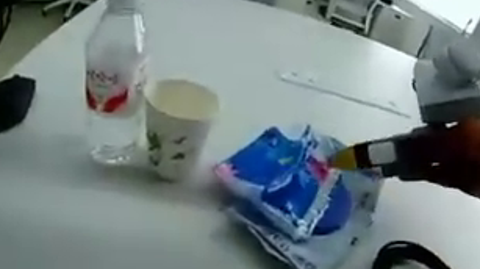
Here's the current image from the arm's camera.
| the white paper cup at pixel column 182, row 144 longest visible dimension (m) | 0.095 |
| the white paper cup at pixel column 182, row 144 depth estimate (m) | 0.279 |
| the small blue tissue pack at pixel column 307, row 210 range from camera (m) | 0.318 |
